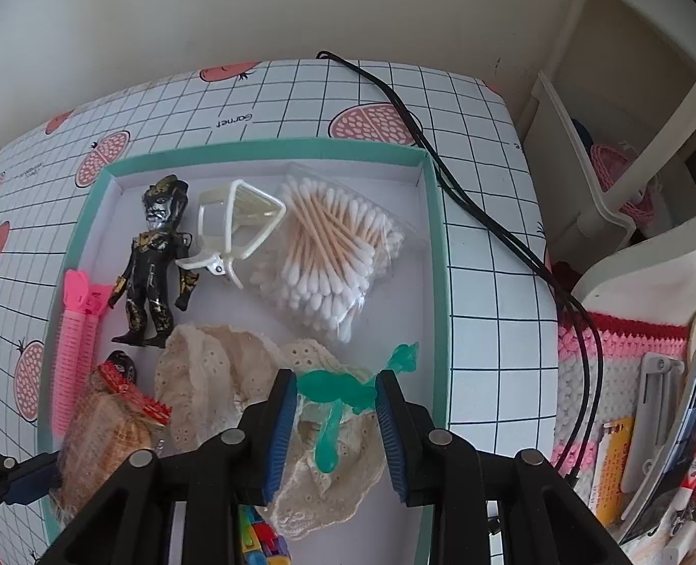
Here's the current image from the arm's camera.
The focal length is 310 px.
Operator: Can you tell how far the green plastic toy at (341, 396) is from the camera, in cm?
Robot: Roughly 12 cm
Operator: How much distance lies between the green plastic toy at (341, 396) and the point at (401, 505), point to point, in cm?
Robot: Roughly 7 cm
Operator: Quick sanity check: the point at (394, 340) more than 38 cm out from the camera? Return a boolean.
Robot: False
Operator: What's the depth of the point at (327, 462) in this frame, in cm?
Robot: Roughly 11 cm
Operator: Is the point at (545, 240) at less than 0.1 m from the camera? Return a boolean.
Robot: False
